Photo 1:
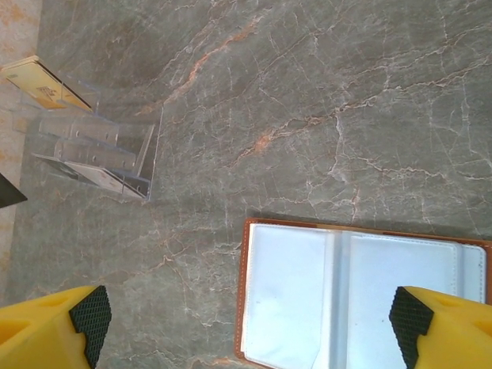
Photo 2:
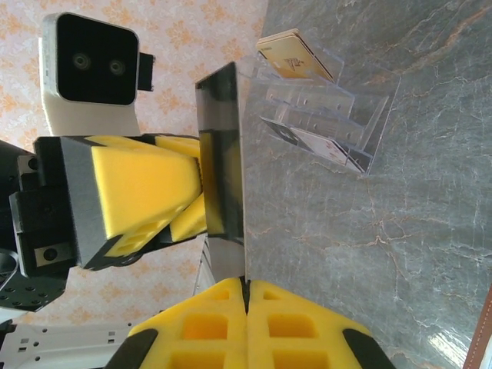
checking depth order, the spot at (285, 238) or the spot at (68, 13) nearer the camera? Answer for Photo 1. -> spot at (285, 238)
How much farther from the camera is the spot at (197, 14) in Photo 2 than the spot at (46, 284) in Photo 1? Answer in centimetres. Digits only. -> 18.1
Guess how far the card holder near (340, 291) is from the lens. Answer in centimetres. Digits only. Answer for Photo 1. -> 18.7
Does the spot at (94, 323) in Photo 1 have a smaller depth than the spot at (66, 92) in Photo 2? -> Yes.
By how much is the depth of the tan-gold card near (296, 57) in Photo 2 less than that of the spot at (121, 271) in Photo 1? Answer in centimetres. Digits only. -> 7.8
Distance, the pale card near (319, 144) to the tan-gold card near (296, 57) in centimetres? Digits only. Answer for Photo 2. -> 9.3
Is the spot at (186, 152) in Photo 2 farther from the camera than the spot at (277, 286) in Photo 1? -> No.
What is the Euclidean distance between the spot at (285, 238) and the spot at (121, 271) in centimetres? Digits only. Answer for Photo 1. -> 22.3
